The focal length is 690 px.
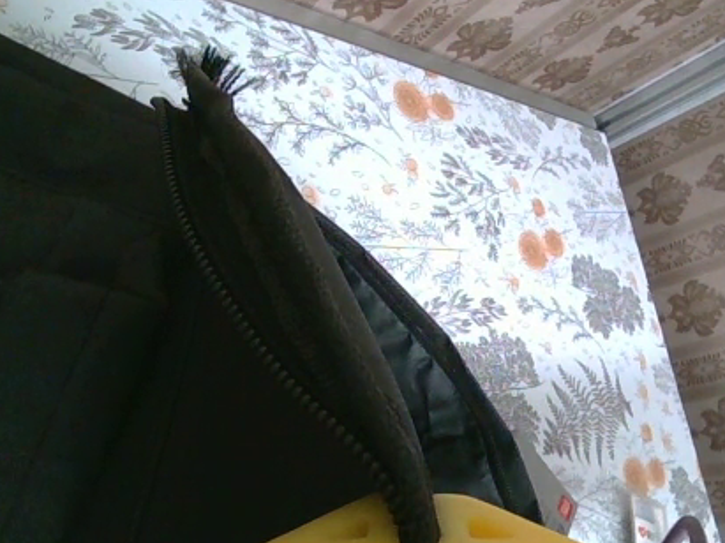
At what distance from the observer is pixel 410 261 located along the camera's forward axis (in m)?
0.54

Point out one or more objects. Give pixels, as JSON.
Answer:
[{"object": "zip", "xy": [247, 325]}]

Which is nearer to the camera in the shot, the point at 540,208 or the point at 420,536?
the point at 420,536

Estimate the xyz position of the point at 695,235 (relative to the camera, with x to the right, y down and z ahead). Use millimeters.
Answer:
(399, -43, 795)

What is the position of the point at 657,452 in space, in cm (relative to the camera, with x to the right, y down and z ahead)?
(29.8, 18.3, 67.3)

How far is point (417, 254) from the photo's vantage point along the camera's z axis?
0.55 meters

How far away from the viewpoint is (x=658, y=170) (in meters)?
0.84

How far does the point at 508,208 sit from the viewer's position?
0.65m

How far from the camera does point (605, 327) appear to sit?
687 mm

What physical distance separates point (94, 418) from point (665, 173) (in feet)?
2.47

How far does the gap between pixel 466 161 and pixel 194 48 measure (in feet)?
0.87

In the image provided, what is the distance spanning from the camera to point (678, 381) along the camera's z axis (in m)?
0.80

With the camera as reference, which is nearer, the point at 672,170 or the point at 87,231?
the point at 87,231

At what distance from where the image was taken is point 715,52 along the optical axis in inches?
29.84

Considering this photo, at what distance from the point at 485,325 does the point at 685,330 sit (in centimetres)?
36.6

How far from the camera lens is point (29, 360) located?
0.906 ft

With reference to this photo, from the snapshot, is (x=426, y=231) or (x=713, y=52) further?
(x=713, y=52)

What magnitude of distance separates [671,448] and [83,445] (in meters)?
0.61
